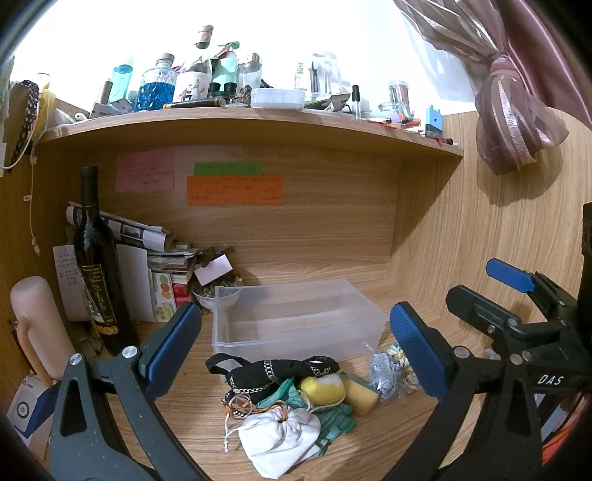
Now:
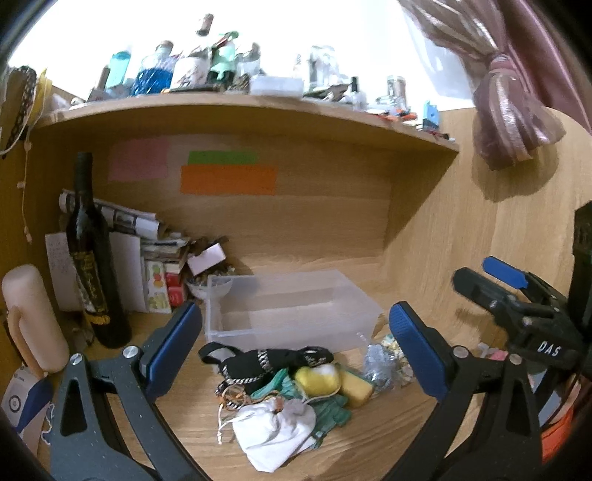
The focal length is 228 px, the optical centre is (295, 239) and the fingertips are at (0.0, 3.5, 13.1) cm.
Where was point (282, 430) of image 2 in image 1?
[286, 438]
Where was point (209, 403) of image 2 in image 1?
[216, 411]
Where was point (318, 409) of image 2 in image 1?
[323, 418]
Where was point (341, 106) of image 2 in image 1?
[343, 115]
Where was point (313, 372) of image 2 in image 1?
[318, 382]
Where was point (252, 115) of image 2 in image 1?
[254, 127]
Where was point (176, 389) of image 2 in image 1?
[183, 398]
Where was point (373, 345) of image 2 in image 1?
[378, 354]
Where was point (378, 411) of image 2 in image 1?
[383, 419]
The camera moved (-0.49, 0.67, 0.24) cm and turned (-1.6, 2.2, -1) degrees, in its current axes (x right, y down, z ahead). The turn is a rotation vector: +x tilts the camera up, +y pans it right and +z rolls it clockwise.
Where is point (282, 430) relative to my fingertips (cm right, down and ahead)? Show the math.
In image 1: (286, 438)
Lens distortion: too large to triangulate
Depth ≈ 15.5 cm
Right of the camera ≈ -1.2 cm
Down from the camera ≈ 17.8 cm
Offset = (right, down, depth) - fingertips = (-1.2, 17.8, 15.5) - (0.0, 3.5, 13.1) = (-1.2, 14.3, 2.4) cm
Between the fingers? no
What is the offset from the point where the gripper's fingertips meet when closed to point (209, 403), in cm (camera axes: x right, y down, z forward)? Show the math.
In image 1: (216, 411)
Lens distortion: too large to triangulate
Depth ≈ 20.9 cm
Right of the camera ≈ -10.5 cm
Down from the camera ≈ 20.0 cm
Offset = (right, down, depth) - fingertips = (-10.5, 20.0, 20.9) - (0.0, 3.5, 13.1) = (-10.5, 16.5, 7.8) cm
Between the fingers? no
